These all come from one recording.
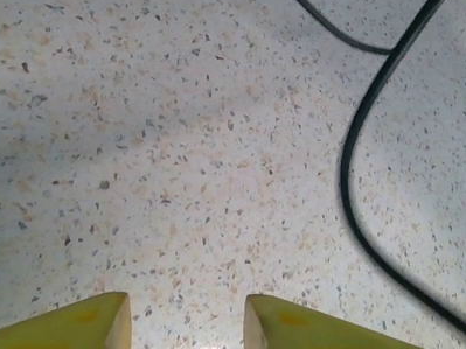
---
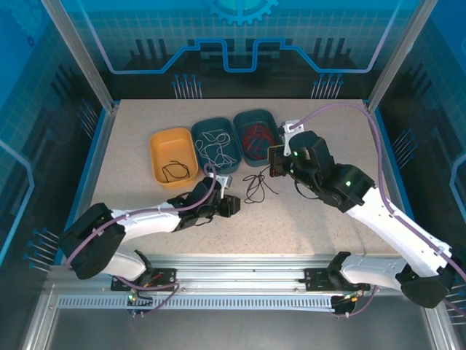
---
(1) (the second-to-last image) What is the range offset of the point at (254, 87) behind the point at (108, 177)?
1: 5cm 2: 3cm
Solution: 1: 5cm
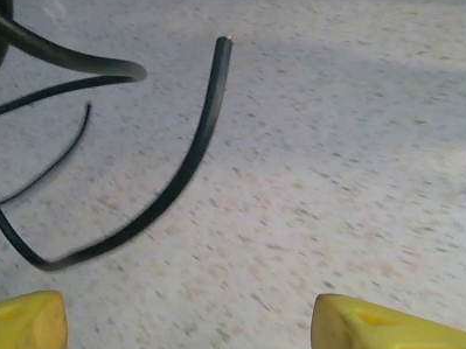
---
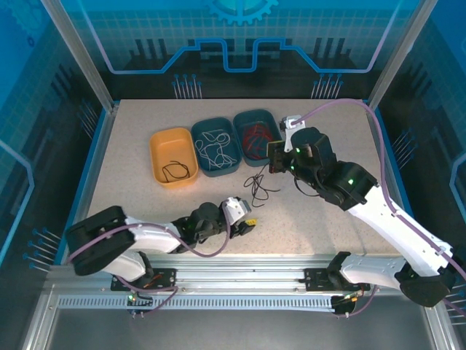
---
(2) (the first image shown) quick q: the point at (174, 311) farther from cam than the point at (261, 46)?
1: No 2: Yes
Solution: 1: No
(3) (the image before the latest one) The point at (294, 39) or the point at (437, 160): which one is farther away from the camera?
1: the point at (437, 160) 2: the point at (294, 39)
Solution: 2: the point at (294, 39)
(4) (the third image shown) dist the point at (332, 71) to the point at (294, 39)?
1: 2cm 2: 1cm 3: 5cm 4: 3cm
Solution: 3: 5cm
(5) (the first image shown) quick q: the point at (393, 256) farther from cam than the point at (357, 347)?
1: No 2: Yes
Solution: 2: Yes
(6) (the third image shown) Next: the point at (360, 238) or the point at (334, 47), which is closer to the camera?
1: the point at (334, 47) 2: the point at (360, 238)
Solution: 2: the point at (360, 238)
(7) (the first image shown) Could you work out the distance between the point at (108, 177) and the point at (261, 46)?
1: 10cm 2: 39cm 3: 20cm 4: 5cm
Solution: 1: 10cm
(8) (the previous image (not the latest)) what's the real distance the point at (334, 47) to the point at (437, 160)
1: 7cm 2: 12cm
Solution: 2: 12cm
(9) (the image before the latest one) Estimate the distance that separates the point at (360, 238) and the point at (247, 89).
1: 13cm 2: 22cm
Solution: 1: 13cm
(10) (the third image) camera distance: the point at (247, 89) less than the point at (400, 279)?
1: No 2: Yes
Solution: 1: No
